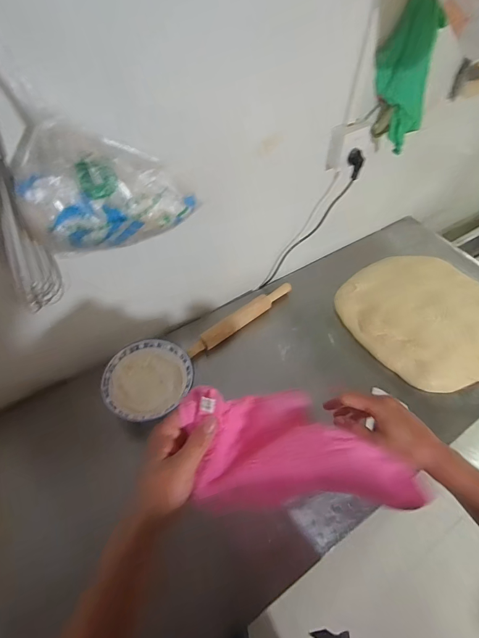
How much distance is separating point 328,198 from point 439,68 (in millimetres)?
712

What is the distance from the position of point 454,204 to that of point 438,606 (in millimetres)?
1612

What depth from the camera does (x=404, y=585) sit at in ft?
4.70

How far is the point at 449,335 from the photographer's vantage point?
34.27 inches

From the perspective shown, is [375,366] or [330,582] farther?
[330,582]

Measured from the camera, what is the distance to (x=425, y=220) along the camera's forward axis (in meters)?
1.42

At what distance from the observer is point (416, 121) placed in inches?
30.22

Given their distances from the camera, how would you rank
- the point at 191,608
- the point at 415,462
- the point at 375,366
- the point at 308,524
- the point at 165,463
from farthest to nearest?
the point at 375,366 → the point at 308,524 → the point at 191,608 → the point at 415,462 → the point at 165,463

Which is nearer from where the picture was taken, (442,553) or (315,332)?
(315,332)

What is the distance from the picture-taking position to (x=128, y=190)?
453 millimetres

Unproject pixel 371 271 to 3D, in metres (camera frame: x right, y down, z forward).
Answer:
(0.362, -0.131, 0.954)

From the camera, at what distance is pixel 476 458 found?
159.6 cm

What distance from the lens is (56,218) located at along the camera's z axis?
1.529 feet

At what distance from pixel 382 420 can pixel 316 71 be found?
638 mm

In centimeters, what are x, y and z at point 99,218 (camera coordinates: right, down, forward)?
(-18.9, -13.5, 46.7)

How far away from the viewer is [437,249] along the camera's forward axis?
1.23m

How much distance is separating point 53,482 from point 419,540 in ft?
4.78

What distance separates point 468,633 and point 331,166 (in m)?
1.74

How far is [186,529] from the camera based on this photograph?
23.40 inches

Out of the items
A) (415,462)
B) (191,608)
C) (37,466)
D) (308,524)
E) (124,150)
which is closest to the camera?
(415,462)

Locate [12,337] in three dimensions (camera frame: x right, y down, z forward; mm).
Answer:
(-466, 37, 714)

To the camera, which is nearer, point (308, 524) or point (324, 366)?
point (308, 524)

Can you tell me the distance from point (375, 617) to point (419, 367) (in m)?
1.26
